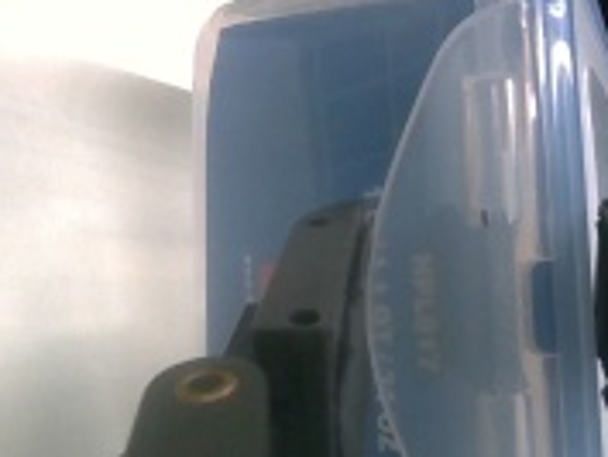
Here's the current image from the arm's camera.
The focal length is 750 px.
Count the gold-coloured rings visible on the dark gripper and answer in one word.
One

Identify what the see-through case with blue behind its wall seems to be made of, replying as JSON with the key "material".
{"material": "plastic"}

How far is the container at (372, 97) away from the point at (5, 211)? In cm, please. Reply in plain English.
The point at (5, 211) lies at a distance from the container at (372, 97) of about 6.6 centimetres.

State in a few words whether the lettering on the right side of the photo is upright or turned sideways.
turned sideways

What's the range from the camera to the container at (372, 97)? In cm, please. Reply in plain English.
The distance between the lens and the container at (372, 97) is 12.0 centimetres.

